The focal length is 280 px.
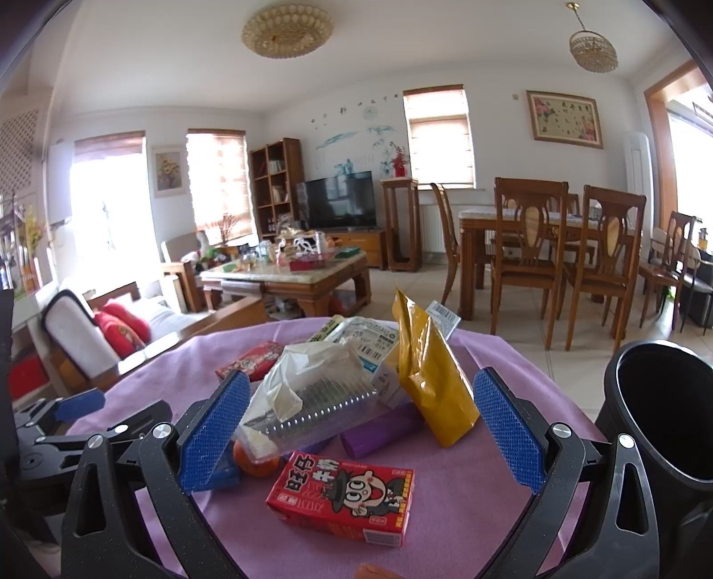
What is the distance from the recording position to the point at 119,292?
1959 mm

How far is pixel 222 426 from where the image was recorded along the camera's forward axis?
0.08 m

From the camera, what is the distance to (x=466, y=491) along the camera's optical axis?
15.1cm

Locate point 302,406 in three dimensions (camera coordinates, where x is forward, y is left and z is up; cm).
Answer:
(16.1, 3.4, -6.7)

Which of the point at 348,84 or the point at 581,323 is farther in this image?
the point at 348,84

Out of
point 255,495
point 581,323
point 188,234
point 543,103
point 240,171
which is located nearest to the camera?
point 255,495

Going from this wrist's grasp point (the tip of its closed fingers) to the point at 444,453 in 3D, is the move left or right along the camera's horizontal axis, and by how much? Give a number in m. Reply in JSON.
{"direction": "right", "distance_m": 0.069}

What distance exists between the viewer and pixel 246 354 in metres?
0.30

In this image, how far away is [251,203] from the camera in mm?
4086

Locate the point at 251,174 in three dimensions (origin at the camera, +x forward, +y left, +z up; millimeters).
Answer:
(3960, 1741, 2026)

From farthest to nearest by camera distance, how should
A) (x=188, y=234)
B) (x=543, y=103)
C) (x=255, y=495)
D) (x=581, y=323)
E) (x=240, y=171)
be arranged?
(x=240, y=171) → (x=188, y=234) → (x=543, y=103) → (x=581, y=323) → (x=255, y=495)

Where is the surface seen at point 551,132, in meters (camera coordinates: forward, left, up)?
(2.238, -2.319, 1.990)

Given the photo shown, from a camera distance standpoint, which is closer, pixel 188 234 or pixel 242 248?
pixel 242 248

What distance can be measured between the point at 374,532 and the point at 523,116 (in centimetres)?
381.0

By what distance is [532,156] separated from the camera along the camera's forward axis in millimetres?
2505

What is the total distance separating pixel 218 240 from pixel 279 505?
160.52 inches

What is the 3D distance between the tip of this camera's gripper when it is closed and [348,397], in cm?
6.3

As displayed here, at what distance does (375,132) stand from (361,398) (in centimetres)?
389.8

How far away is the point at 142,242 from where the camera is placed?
101.26 inches

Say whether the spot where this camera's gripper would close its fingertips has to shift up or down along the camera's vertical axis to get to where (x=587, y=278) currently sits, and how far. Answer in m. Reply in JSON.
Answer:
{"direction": "up", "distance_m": 0.160}

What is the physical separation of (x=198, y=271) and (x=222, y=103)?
9.018ft

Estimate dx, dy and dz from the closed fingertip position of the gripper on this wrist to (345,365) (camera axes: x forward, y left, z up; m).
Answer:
(0.067, 0.010, -0.012)

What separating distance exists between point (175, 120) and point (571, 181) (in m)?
5.25

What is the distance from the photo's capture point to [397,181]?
2.96 meters

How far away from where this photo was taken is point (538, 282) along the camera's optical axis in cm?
138.8

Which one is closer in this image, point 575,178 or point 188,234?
point 575,178

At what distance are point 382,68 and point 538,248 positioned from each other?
10.521 ft
